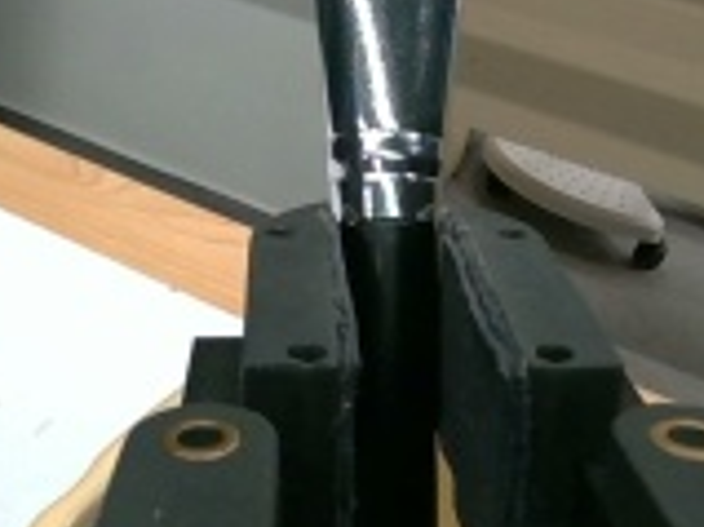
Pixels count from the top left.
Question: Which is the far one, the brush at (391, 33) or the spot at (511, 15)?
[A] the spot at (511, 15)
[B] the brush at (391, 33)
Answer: [A]

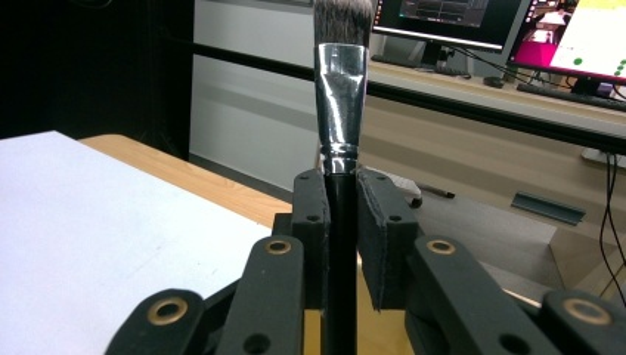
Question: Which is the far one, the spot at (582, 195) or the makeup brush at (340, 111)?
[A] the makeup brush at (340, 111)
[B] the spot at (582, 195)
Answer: [B]

